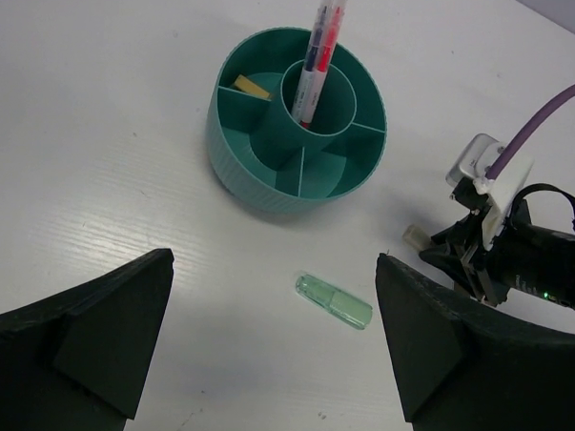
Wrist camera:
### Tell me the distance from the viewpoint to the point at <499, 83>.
~51.9 cm.

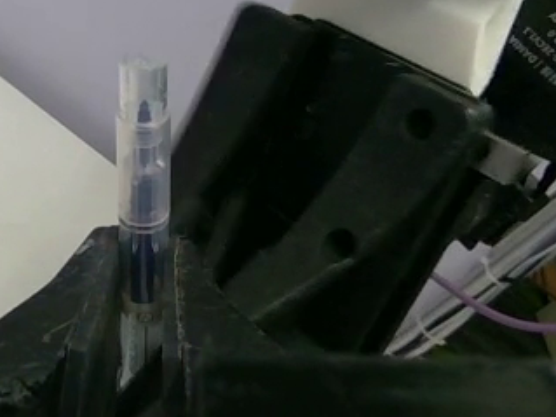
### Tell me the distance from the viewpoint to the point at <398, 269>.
~18.0 cm.

